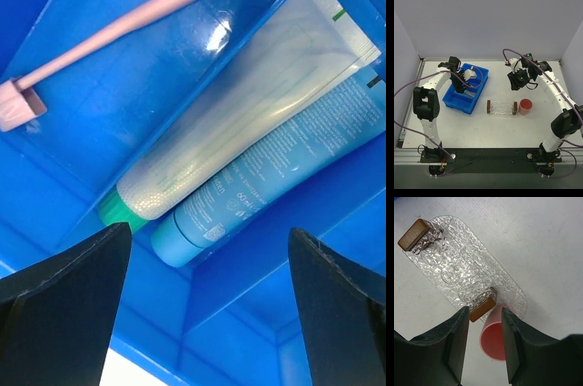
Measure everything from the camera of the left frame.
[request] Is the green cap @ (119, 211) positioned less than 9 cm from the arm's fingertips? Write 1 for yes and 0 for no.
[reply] 1
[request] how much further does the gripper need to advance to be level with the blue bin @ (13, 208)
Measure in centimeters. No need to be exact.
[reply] About 2 cm, forward only.
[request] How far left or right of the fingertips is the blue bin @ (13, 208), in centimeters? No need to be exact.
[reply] Something like 9 cm to the left.
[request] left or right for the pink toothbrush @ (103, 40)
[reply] Left.
